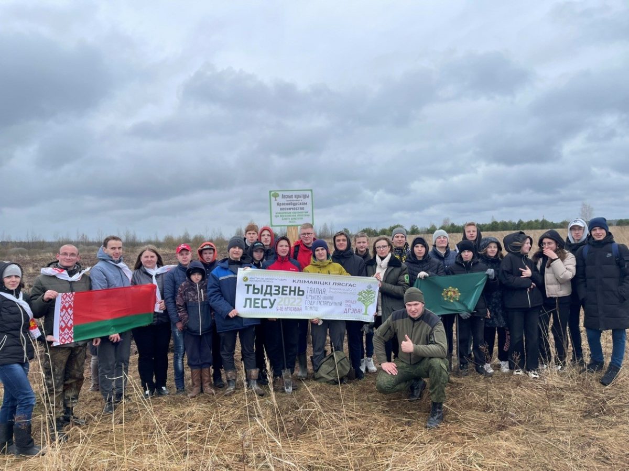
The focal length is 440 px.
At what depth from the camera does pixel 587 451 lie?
16.4 ft

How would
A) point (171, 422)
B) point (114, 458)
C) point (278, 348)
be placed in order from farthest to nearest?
point (278, 348) → point (171, 422) → point (114, 458)

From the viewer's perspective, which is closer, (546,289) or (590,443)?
(590,443)

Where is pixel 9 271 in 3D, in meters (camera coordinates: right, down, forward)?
(-3.60, 0.43, 5.22)

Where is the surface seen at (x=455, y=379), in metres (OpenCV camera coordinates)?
(2.40, 2.45, 7.52)

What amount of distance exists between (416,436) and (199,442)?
2.68m

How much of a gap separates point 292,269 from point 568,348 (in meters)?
6.26

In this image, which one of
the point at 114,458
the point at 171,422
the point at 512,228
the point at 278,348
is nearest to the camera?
the point at 114,458

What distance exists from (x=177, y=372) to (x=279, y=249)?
8.59 ft

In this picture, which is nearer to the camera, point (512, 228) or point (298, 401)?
point (298, 401)

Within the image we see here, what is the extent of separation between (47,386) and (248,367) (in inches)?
110

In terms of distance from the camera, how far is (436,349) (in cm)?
599

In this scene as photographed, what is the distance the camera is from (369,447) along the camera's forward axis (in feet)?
17.1

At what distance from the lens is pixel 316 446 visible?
5195 mm

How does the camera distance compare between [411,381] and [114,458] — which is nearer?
[114,458]

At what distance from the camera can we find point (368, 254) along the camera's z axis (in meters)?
8.03

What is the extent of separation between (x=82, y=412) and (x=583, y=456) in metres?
6.75

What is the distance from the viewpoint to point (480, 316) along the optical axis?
7680mm

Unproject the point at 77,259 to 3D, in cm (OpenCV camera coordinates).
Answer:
(-340, 34, 635)

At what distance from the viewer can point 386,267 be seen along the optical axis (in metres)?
7.68

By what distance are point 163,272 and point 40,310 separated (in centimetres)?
202

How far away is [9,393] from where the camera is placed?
535 centimetres

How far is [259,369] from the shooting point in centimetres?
764
